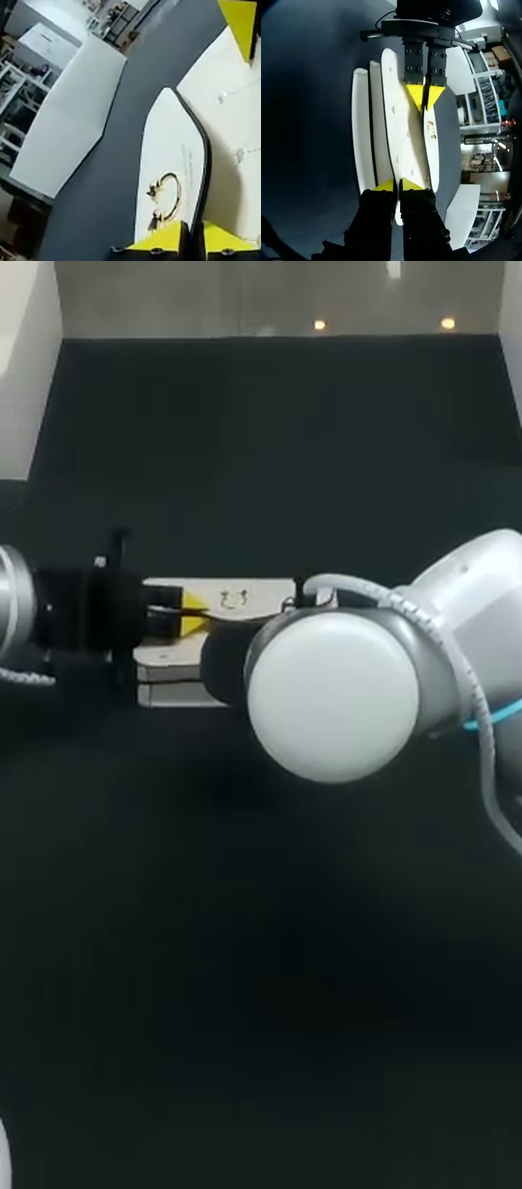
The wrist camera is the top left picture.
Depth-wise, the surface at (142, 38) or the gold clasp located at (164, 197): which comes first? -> The gold clasp located at (164, 197)
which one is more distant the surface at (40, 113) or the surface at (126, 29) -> The surface at (126, 29)
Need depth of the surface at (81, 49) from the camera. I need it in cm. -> 76.5 cm
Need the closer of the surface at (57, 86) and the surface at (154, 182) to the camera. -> The surface at (154, 182)
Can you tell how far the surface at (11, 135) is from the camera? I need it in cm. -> 375.0 cm
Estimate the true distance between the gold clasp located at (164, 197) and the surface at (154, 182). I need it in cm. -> 2.1 cm
